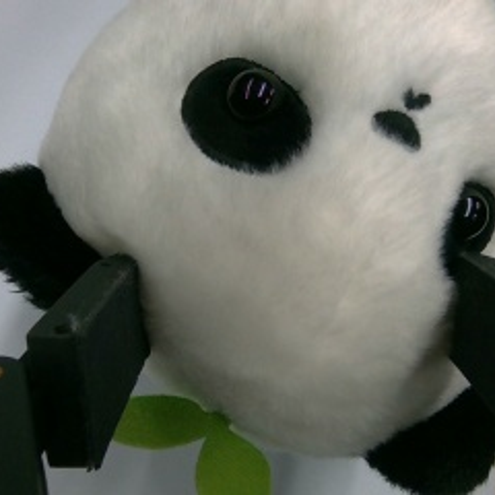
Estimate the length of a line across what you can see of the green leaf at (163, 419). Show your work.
True size ≈ 1.8 cm
Opposite edges: (163, 397), (163, 448)
Size in the image = 448 − 397 = 51 px
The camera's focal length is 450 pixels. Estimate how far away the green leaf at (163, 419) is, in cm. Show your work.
Distance from the camera = focal length × true size ÷ size in the image = 450 × 1.8 ÷ 51 = 15.9 cm
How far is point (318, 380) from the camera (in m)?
0.091
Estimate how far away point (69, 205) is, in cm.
9.2
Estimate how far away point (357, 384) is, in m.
0.092
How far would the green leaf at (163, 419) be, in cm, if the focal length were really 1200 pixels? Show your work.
Distance from the camera = focal length × true size ÷ size in the image = 1200 × 1.8 ÷ 51 = 42.4 cm
